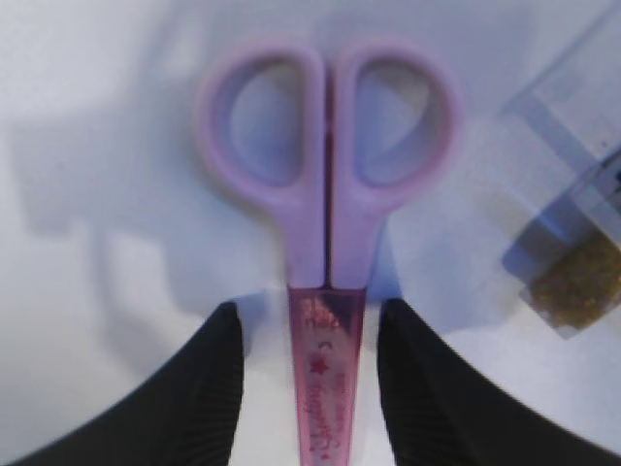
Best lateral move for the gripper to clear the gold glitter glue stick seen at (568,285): left.
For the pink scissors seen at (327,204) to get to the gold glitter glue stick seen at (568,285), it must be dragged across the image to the right.
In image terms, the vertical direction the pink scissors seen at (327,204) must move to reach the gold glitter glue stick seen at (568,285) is down.
